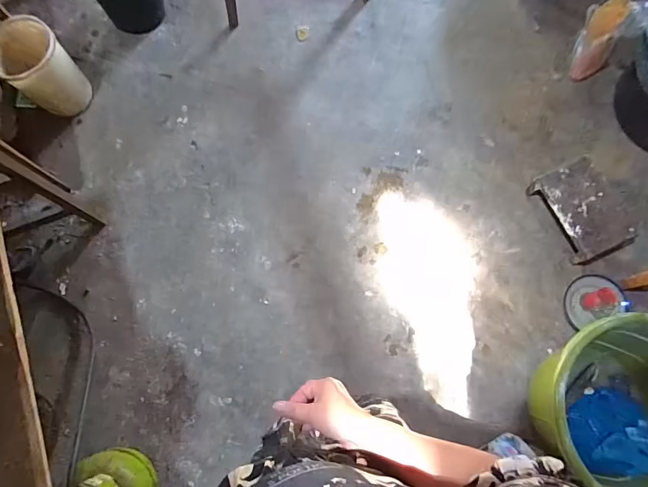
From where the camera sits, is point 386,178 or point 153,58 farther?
point 153,58

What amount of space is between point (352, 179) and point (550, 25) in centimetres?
98.0

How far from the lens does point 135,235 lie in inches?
53.92

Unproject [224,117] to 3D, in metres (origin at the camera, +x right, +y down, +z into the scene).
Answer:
(-0.380, -0.473, 1.528)

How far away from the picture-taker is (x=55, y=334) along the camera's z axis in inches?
50.68

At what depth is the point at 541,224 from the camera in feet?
4.43

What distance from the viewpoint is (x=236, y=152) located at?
4.862ft

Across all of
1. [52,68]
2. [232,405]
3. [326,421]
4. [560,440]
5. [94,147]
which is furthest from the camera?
[94,147]

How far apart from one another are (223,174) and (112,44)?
750mm

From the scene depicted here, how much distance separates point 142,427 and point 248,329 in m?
0.45

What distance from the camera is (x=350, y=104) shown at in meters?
1.52

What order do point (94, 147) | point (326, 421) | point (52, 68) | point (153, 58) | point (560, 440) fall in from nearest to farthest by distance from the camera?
point (326, 421) → point (560, 440) → point (52, 68) → point (94, 147) → point (153, 58)

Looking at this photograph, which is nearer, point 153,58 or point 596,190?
point 596,190

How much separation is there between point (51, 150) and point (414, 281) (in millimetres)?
1426

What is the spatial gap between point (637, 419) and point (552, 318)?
13.88 inches

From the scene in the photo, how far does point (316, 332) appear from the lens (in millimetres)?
1258

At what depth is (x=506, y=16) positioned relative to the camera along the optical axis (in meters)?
1.55

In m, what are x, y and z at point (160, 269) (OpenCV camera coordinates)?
(-0.566, 0.095, 1.334)

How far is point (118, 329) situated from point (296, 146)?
90.2 cm

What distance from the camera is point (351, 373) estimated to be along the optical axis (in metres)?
1.21

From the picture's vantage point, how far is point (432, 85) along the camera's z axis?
1533 mm

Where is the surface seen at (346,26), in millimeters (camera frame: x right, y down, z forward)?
(86, -844, 1621)
